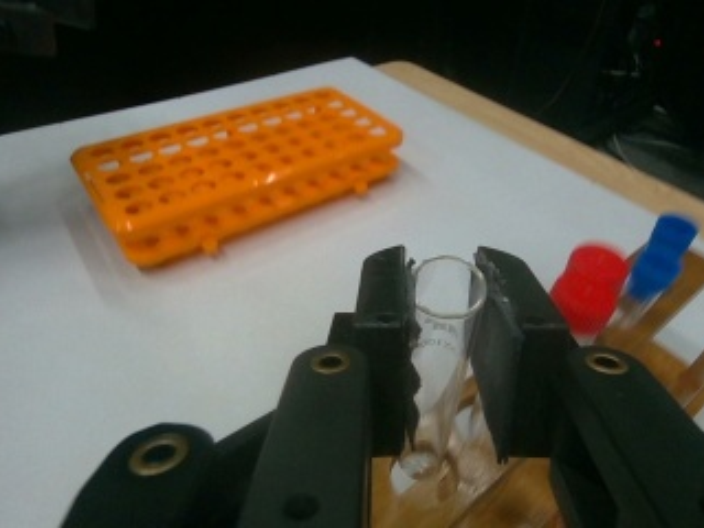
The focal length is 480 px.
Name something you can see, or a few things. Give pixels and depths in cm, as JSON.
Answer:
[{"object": "red cap", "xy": [590, 289], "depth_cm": 15.3}]

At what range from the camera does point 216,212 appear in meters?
0.366

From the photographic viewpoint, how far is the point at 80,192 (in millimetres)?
429

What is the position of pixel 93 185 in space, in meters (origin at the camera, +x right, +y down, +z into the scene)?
(-0.180, -0.055, 0.350)

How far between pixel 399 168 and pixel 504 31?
1.269 m

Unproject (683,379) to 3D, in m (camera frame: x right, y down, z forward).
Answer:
(0.146, 0.051, 0.198)

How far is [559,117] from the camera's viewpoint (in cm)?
155.8

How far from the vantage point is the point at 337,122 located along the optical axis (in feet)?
1.403

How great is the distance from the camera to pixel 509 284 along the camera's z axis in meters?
0.088

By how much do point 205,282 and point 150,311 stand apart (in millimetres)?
40

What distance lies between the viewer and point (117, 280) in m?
0.349

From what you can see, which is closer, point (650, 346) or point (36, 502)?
point (36, 502)

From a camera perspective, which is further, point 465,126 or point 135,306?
point 465,126

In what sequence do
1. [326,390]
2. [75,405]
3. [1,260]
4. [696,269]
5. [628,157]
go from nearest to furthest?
[326,390] < [696,269] < [75,405] < [1,260] < [628,157]

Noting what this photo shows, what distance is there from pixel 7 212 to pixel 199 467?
440mm

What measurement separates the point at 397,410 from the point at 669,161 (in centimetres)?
204.1

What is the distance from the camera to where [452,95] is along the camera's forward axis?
63.4 cm

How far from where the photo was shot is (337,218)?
1.315 feet
